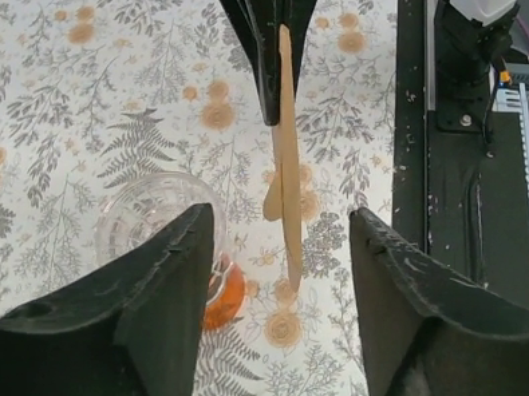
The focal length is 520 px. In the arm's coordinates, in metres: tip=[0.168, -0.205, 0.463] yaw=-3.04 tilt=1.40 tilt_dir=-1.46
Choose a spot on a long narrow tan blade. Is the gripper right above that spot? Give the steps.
Long narrow tan blade: at (288, 143)
Where the gripper would land: (310, 390)
Offset right in the picture ≈ 0.001 m
Offset up in the picture ≈ 0.046 m
Picture right, in the arm's axes = (cos(yaw), sin(yaw)) = (cos(-3.04), sin(-3.04)) = (-0.995, -0.101)
Picture up, in the arm's axes = (-sin(yaw), cos(yaw)) = (0.101, -0.995)
Move = offset right * picture right + offset up * picture up = 0.001 * (-0.995, -0.101) + 0.046 * (0.101, -0.995) = (0.004, -0.046) m
Goal = tip + move = (0.168, -0.205) + (0.004, -0.046) = (0.172, -0.251) m
Length of the move = sqrt(0.004^2 + (-0.046)^2) = 0.046 m
Lined up (within 0.02 m)? 0.046 >= 0.02, so no
